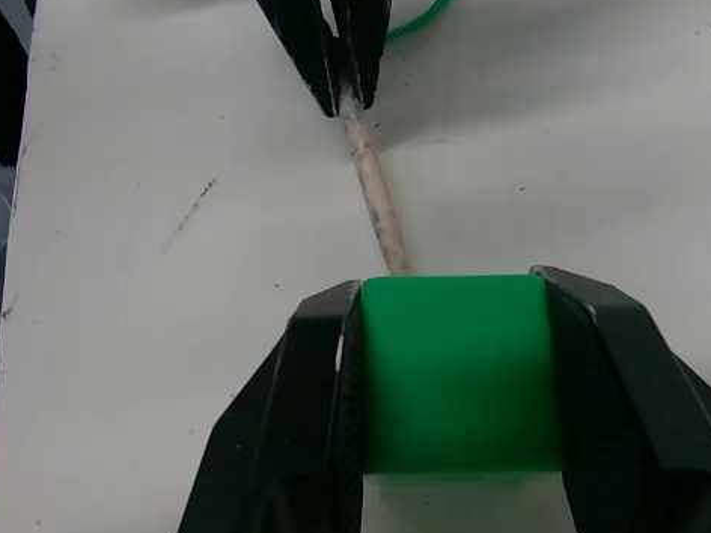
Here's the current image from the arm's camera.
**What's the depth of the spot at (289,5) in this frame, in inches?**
4.2 in

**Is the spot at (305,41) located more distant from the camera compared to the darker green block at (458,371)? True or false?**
True

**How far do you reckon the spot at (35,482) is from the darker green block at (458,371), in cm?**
8.7 cm

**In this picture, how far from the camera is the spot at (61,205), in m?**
0.141 m

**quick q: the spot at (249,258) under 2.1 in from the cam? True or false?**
False

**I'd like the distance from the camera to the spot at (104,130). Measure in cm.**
14.8 cm

